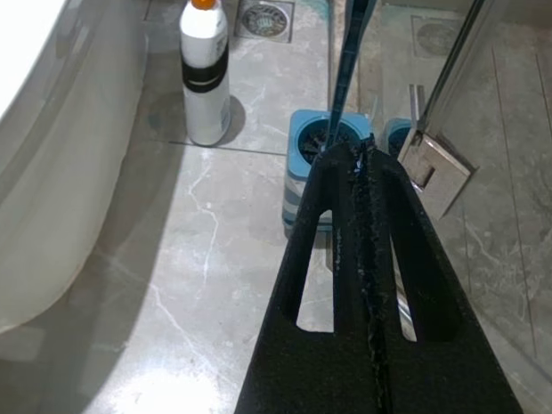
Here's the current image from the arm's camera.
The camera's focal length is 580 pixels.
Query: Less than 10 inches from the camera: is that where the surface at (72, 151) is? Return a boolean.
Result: False
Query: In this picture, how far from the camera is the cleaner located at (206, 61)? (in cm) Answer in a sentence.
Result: The z-distance from the camera to the cleaner located at (206, 61) is 72.6 centimetres.
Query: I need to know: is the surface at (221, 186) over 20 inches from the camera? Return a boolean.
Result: True
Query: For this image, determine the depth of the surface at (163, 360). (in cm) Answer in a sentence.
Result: Relative to the camera, the surface at (163, 360) sits at a depth of 72.9 centimetres.
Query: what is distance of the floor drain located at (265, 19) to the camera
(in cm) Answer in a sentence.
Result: Along the camera's viewing axis, the floor drain located at (265, 19) is 100.2 centimetres out.
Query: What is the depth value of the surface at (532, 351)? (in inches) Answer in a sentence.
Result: From where the picture was taken, the surface at (532, 351) is about 27.9 inches away.
